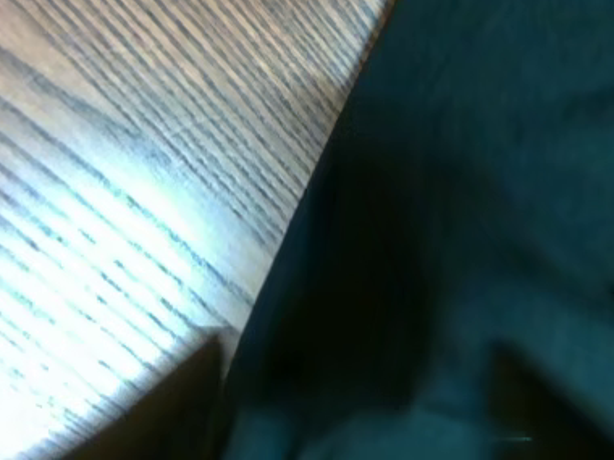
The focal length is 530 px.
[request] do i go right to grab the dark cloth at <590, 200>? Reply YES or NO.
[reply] YES
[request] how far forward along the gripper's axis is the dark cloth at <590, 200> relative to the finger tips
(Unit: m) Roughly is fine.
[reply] 0.06
